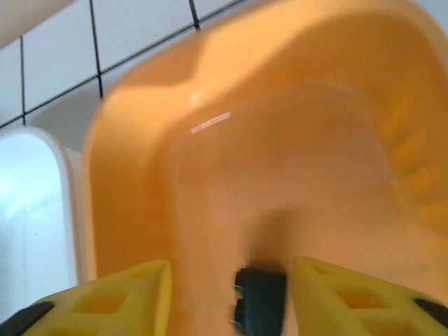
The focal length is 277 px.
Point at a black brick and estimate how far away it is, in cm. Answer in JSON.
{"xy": [261, 299], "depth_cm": 13.3}
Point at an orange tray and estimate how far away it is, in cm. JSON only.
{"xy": [294, 125], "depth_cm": 16.8}
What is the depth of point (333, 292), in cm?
6.6
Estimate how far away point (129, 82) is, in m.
0.14
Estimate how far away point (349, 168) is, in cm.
15.3
